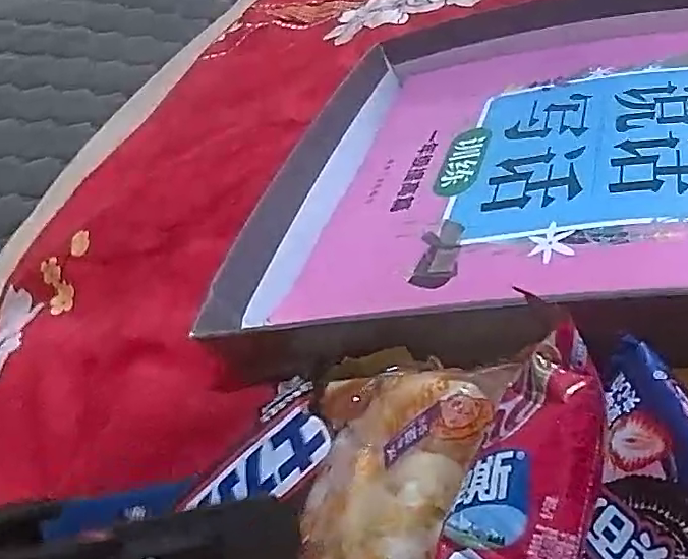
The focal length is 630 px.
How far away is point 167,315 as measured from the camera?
0.288 metres

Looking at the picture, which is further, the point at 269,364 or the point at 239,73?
the point at 239,73

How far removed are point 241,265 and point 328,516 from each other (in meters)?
0.136

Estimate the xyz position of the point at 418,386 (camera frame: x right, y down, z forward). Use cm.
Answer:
(1.8, 2.5, 14.6)

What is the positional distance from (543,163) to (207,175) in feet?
0.721

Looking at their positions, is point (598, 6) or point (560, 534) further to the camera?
point (598, 6)

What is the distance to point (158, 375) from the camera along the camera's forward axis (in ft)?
0.835

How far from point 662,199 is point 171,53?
0.797 m

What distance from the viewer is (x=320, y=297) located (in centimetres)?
24.6

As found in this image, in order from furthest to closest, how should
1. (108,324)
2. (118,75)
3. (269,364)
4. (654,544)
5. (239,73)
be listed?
(118,75) > (239,73) > (108,324) > (269,364) > (654,544)

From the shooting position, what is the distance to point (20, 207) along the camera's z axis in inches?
26.06

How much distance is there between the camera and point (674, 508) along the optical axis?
0.307 ft

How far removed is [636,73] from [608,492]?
0.741ft

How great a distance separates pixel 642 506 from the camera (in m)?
0.100

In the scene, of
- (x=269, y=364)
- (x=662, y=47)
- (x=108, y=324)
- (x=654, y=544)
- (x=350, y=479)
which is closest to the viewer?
(x=654, y=544)

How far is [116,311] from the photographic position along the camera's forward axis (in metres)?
0.352

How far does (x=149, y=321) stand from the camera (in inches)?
11.33

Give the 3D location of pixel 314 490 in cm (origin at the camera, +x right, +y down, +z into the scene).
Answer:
(-0.8, 5.3, 15.3)

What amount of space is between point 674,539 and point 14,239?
2.220 ft

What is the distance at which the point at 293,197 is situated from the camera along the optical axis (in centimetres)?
28.7

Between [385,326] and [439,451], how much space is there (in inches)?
2.27

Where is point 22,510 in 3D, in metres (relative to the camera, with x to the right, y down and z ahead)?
(-0.098, 0.058, 0.159)

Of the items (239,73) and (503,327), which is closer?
(503,327)
